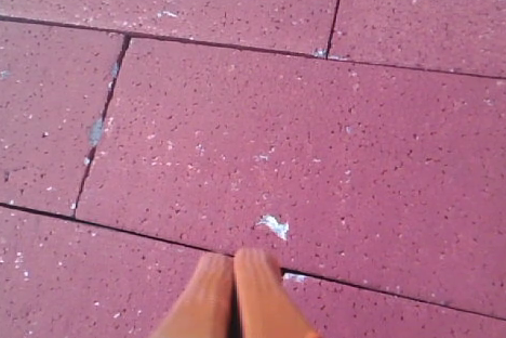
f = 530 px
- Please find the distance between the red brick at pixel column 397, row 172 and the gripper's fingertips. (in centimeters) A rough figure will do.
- About 18 cm.
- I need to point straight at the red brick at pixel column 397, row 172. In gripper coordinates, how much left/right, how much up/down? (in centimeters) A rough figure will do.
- 8 cm to the right and 4 cm down.
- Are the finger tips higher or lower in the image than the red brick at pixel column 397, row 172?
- Lower.
